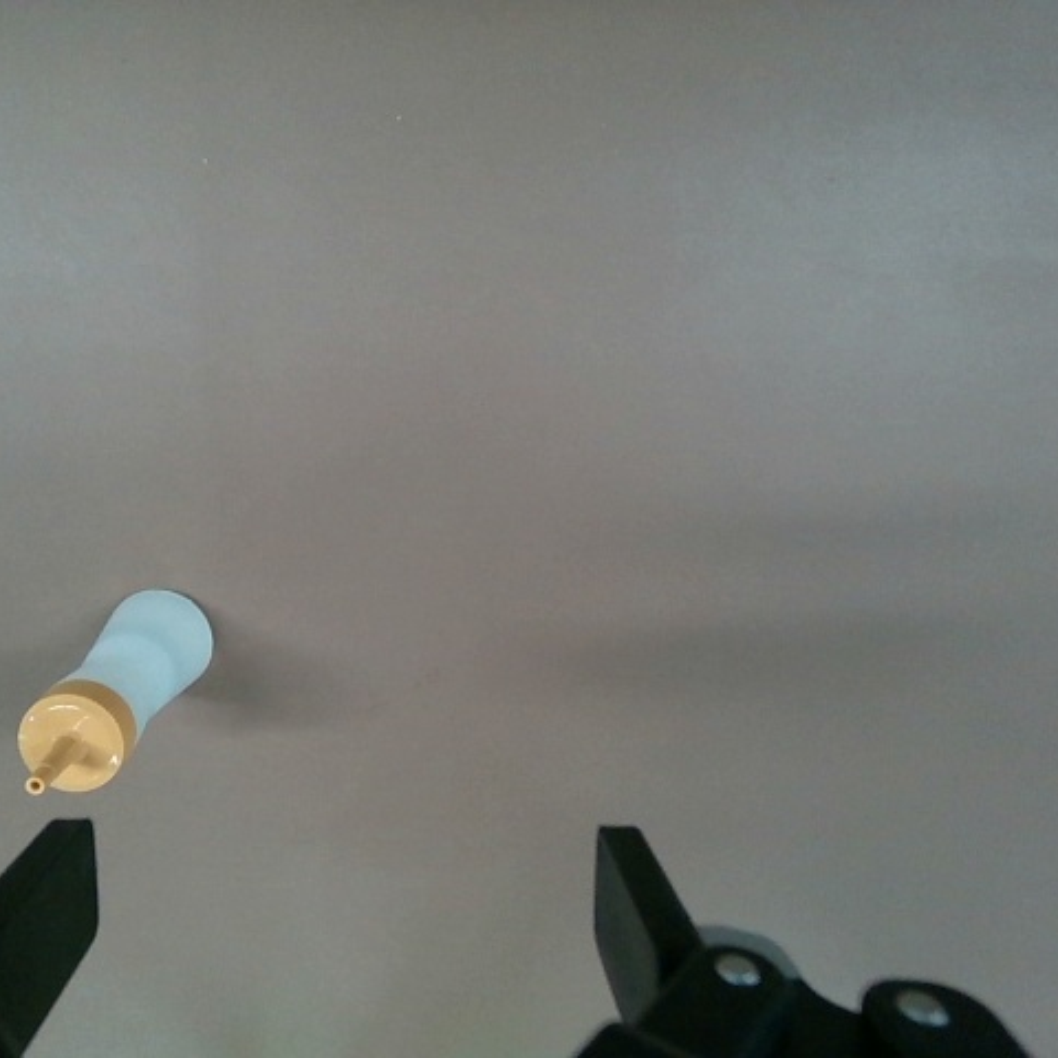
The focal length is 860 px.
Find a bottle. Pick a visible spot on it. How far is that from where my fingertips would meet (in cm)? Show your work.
Where the fingertips would meet: pixel (352, 843), depth ≈ 16.4 cm
Bottle: pixel (78, 737), depth ≈ 41.3 cm
Forward = object depth - fingertip depth = 41.3 - 16.4 = 24.9 cm
Right of the fingertips ≈ -15.0 cm
Down from the fingertips ≈ 4.0 cm
Straight-line distance = √(forward² + right² + down²) = √(24.9² + (-15.0)² + 4.0²) = 29.3 cm
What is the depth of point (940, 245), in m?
0.52
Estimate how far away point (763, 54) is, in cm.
49.4
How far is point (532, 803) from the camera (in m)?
0.59
